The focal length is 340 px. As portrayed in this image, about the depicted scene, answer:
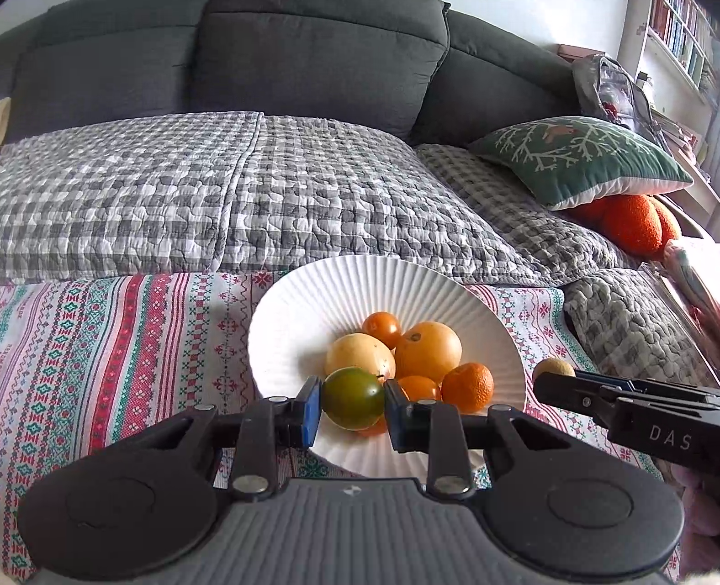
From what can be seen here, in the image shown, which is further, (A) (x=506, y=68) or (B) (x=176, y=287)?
(A) (x=506, y=68)

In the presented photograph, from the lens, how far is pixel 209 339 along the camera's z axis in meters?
0.244

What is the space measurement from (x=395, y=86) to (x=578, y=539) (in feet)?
2.722

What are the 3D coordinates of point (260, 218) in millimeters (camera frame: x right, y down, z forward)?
(-98, -73, 323)

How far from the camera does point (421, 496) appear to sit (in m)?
0.056

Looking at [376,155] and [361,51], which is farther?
[361,51]

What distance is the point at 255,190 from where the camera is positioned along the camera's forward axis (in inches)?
13.41

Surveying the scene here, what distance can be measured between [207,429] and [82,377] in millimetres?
203

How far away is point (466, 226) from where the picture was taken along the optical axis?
398mm

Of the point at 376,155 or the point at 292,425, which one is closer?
the point at 292,425

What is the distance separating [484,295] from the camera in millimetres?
340

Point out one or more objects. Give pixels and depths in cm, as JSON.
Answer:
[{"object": "striped patterned cloth", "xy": [111, 341], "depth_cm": 22.3}, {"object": "grey checked quilt", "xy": [225, 186], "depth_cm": 32.2}, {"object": "white ribbed plate", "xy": [316, 305], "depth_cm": 27.5}, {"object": "green cushion", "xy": [576, 155], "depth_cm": 43.7}, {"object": "green round fruit", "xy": [352, 399], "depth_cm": 13.7}, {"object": "brown fruit", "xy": [553, 367], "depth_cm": 17.2}]

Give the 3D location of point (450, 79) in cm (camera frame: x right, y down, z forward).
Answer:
(22.8, -53.5, 70.9)

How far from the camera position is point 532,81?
730 millimetres

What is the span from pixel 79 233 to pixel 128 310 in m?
0.110

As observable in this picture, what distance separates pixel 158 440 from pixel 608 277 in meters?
0.489

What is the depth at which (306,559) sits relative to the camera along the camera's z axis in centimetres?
4.0

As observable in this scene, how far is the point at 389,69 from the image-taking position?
0.659m
